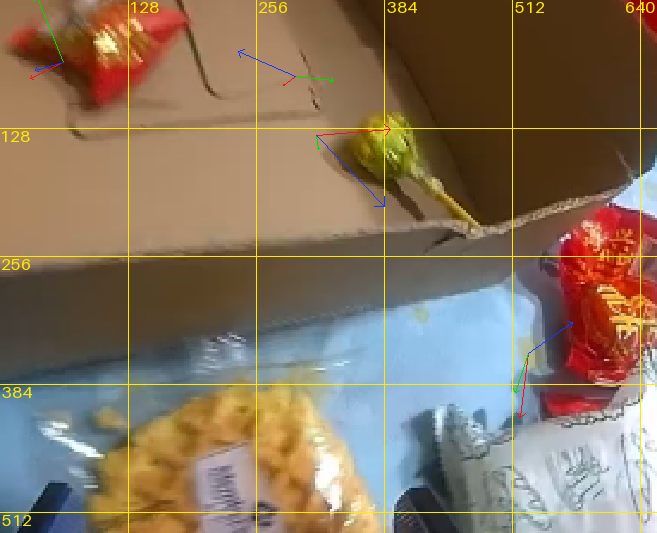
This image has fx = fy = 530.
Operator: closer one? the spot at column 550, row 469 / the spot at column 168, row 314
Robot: spot at column 168, row 314
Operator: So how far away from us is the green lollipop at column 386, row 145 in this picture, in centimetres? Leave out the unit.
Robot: 21.4
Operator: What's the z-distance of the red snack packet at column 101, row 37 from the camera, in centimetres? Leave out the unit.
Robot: 18.5
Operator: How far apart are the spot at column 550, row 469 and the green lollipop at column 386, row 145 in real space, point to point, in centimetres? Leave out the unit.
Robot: 13.7
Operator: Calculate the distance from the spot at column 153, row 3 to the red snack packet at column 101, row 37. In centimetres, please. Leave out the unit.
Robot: 7.4
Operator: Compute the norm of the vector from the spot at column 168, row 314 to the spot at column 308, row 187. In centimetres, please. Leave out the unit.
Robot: 10.2
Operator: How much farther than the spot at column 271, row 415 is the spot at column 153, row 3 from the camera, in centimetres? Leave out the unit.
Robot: 10.0
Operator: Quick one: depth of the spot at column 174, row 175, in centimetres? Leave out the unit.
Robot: 19.9
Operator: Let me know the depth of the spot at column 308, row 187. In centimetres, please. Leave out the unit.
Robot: 21.6
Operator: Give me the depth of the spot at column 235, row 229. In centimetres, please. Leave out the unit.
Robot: 19.7
